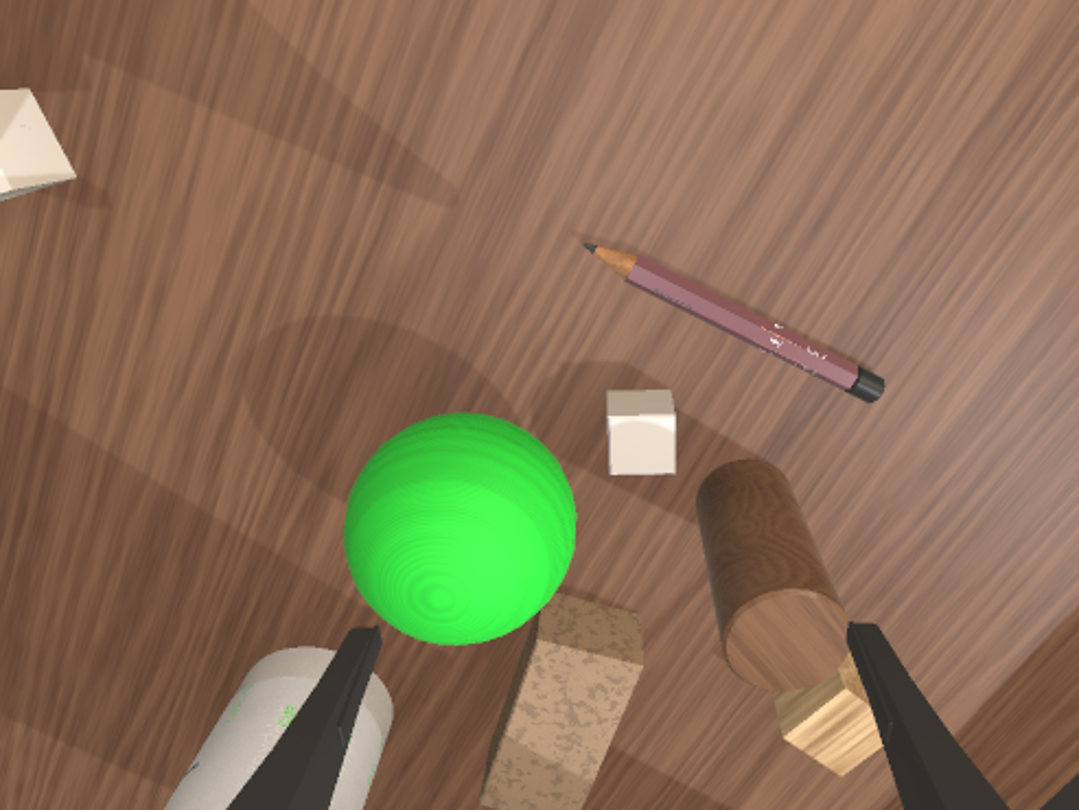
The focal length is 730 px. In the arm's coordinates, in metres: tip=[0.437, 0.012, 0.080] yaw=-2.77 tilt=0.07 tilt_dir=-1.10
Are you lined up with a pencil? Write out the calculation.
Pencil: pixel (743, 322)
Going straight down, the gripper lands at: (614, 416)
Offset right in the picture ≈ 0.039 m
Offset up in the picture ≈ 0.026 m
Picture right, in the arm's axes = (cos(yaw), sin(yaw)) = (cos(-2.77), sin(-2.77)) = (-0.932, -0.363)
Picture up, in the arm's axes = (-sin(yaw), cos(yaw)) = (0.363, -0.932)
Move = offset right × picture right + offset up × picture up = 0.039 × (-0.932, -0.363) + 0.026 × (0.363, -0.932) = (-0.027, -0.038) m
Goal = tip + move = (0.437, 0.012) + (-0.027, -0.038) = (0.410, -0.026) m
Length of the move = √((-0.027)² + (-0.038)²) = 0.047 m
Lined up (within 0.02 m)? 0.047 ≥ 0.02, so no
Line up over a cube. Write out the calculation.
Cube: pixel (642, 432)
Going straight down, the gripper lands at: (614, 416)
Offset right in the picture ≈ 0.009 m
Offset up in the picture ≈ -0.005 m
Picture right, in the arm's axes = (cos(yaw), sin(yaw)) = (cos(-2.77), sin(-2.77)) = (-0.932, -0.363)
Picture up, in the arm's axes = (-sin(yaw), cos(yaw)) = (0.363, -0.932)
Move = offset right × picture right + offset up × picture up = 0.009 × (-0.932, -0.363) + (-0.005) × (0.363, -0.932) = (-0.010, 0.001) m
Goal = tip + move = (0.437, 0.012) + (-0.010, 0.001) = (0.427, 0.013) m
Length of the move = √((-0.010)² + 0.001²) = 0.010 m
Lined up to begin with (within 0.02 m)? 0.010 < 0.02, so yes
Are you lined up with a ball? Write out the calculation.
Ball: pixel (460, 528)
Going straight down, the gripper lands at: (614, 416)
Offset right in the picture ≈ -0.039 m
Offset up in the picture ≈ -0.011 m
Picture right, in the arm's axes = (cos(yaw), sin(yaw)) = (cos(-2.77), sin(-2.77)) = (-0.932, -0.363)
Picture up, in the arm's axes = (-sin(yaw), cos(yaw)) = (0.363, -0.932)
Move = offset right × picture right + offset up × picture up = -0.039 × (-0.932, -0.363) + (-0.011) × (0.363, -0.932) = (0.032, 0.024) m
Goal = tip + move = (0.437, 0.012) + (0.032, 0.024) = (0.469, 0.036) m
Length of the move = √(0.032² + 0.024²) = 0.040 m
Lined up (within 0.02 m)? 0.040 ≥ 0.02, so no
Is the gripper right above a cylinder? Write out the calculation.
Cylinder: pixel (769, 579)
Going straight down, the gripper lands at: (614, 416)
Offset right in the picture ≈ 0.040 m
Offset up in the picture ≈ -0.025 m
Picture right, in the arm's axes = (cos(yaw), sin(yaw)) = (cos(-2.77), sin(-2.77)) = (-0.932, -0.363)
Picture up, in the arm's axes = (-sin(yaw), cos(yaw)) = (0.363, -0.932)
Move = offset right × picture right + offset up × picture up = 0.040 × (-0.932, -0.363) + (-0.025) × (0.363, -0.932) = (-0.046, 0.009) m
Goal = tip + move = (0.437, 0.012) + (-0.046, 0.009) = (0.391, 0.021) m
Length of the move = √((-0.046)² + 0.009²) = 0.047 m
Lined up (within 0.02 m)? 0.047 ≥ 0.02, so no
